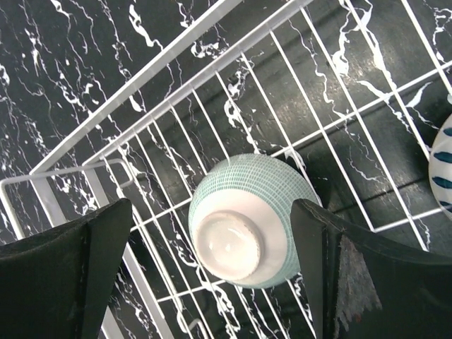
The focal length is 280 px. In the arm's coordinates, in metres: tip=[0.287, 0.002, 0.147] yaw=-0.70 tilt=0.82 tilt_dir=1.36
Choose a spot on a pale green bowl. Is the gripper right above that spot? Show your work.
Pale green bowl: pixel (259, 174)
Going straight down, the gripper lands at: (246, 184)
Gap right in the picture ≈ 0.007 m
Gap up in the picture ≈ 0.006 m
Picture right, in the arm's axes = (cos(yaw), sin(yaw)) = (cos(-0.70), sin(-0.70)) = (0.765, -0.644)
Picture up, in the arm's axes = (-sin(yaw), cos(yaw)) = (0.644, 0.765)
Move = gap right × picture right + gap up × picture up = 0.007 × (0.765, -0.644) + 0.006 × (0.644, 0.765) = (0.009, 0.000) m
Target = tip + move = (0.287, 0.002) + (0.009, 0.000) = (0.296, 0.002) m
Distance to move = √(0.009² + 0.000²) = 0.009 m
Lined up (within 0.02 m)? 0.009 < 0.02, so yes
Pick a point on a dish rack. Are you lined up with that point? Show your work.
Dish rack: pixel (120, 176)
Going straight down, the gripper lands at: (246, 184)
Gap right in the picture ≈ -0.203 m
Gap up in the picture ≈ -0.027 m (measured in the arm's xy plane; from this camera angle, the point appears above the landing spot)
Picture right, in the arm's axes = (cos(yaw), sin(yaw)) = (cos(-0.70), sin(-0.70)) = (0.765, -0.644)
Picture up, in the arm's axes = (-sin(yaw), cos(yaw)) = (0.644, 0.765)
Move = gap right × picture right + gap up × picture up = -0.203 × (0.765, -0.644) + (-0.027) × (0.644, 0.765) = (-0.173, 0.110) m
Target = tip + move = (0.287, 0.002) + (-0.173, 0.110) = (0.114, 0.112) m
Distance to move = √((-0.173)² + 0.110²) = 0.205 m
Lined up (within 0.02 m)? 0.205 ≥ 0.02, so no
